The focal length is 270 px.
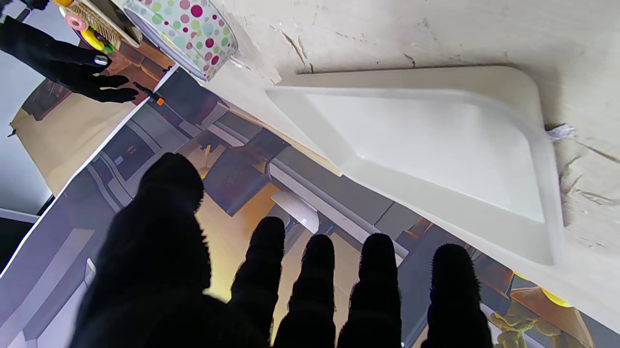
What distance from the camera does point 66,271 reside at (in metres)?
0.844

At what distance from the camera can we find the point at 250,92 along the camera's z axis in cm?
60.4

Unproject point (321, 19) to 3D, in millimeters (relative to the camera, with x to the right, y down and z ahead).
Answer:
(19, -133, 219)

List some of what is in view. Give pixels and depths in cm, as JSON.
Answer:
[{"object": "box", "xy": [186, 34], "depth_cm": 32.8}]

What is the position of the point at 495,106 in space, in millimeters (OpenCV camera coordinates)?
(89, -33, 120)

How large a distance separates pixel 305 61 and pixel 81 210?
1.037 meters

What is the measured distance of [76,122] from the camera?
2389 millimetres

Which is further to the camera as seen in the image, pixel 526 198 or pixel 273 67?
pixel 273 67

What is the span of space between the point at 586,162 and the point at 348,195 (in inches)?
17.20

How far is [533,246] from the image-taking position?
23.6 centimetres

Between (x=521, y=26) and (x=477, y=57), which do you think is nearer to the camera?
(x=521, y=26)

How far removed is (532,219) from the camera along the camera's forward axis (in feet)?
0.794

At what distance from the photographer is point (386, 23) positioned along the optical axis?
0.578ft

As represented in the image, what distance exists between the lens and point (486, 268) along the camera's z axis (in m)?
0.454

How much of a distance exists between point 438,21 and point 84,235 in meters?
1.114

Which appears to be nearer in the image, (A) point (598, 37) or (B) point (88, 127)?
(A) point (598, 37)

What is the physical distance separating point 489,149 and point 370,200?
14.56 inches

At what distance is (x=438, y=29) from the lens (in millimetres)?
153
